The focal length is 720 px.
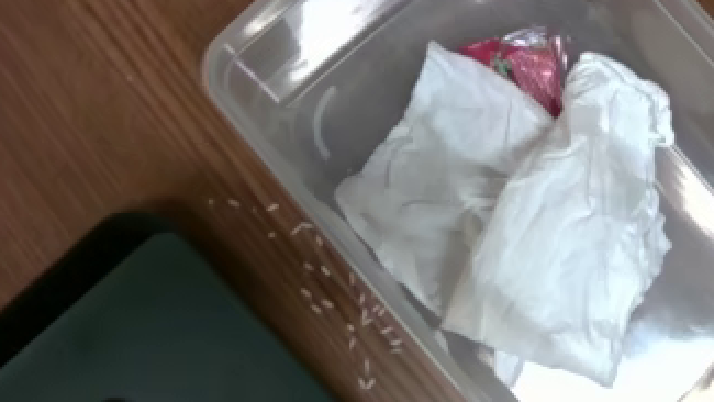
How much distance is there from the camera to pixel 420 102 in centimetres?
38.6

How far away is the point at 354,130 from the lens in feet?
1.320

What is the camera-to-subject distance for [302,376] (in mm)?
395

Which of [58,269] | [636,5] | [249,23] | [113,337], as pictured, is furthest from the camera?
[113,337]

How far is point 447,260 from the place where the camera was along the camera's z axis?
35.2 centimetres

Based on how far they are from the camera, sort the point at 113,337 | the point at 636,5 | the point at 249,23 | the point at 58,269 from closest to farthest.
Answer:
the point at 249,23, the point at 636,5, the point at 58,269, the point at 113,337

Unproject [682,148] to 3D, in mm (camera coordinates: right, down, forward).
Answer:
(184, -30, 380)

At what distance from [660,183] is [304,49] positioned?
0.207m

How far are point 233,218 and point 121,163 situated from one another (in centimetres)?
6.8

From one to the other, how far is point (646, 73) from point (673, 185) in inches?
2.58

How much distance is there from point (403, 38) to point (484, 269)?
145 mm

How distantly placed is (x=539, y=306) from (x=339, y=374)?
12.3 cm

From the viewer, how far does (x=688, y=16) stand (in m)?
0.294

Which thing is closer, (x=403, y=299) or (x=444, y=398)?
(x=403, y=299)

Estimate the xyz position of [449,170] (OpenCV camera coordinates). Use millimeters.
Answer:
(49, -16, 375)

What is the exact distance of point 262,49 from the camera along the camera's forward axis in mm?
325

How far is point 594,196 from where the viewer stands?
332mm

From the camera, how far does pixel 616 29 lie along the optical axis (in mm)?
376

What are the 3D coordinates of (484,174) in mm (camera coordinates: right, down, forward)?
(67, -14, 368)

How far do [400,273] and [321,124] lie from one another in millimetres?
108

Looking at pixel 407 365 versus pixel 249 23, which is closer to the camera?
pixel 249 23

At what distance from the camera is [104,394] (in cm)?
40.6
